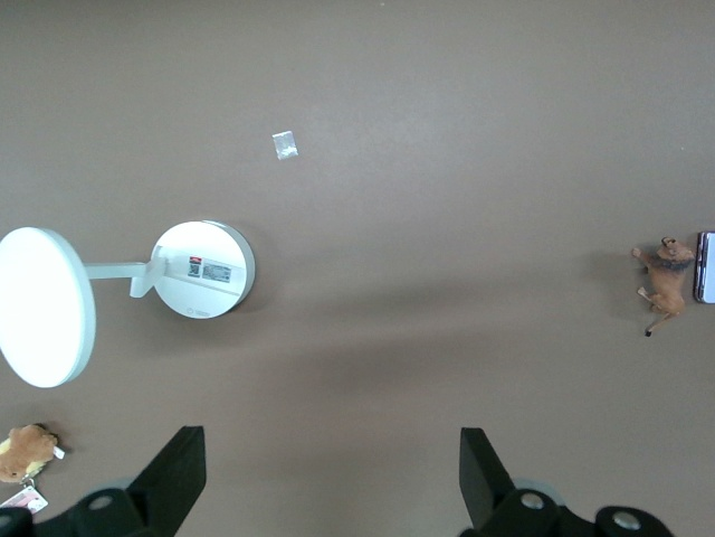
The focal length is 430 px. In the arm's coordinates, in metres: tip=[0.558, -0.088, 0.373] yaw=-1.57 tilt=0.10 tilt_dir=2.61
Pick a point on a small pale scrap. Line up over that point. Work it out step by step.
Small pale scrap: at (284, 140)
Where the gripper would land: (368, 269)
Error right in the image ≈ -0.099 m
Error up in the image ≈ 0.156 m
Image right, in the arm's axes = (cos(yaw), sin(yaw)) = (cos(-1.57), sin(-1.57)) = (0.001, -1.000)
Image up, in the arm's axes = (-sin(yaw), cos(yaw)) = (1.000, 0.001)
Move = error right × image right + error up × image up = -0.099 × (0.001, -1.000) + 0.156 × (1.000, 0.001) = (0.156, 0.099) m
Goal = tip + move = (0.558, -0.088) + (0.156, 0.099) = (0.714, 0.011) m
Distance to move = √(0.156² + 0.099²) = 0.185 m
Lined up before moving (within 0.02 m)? 0.185 ≥ 0.02, so no
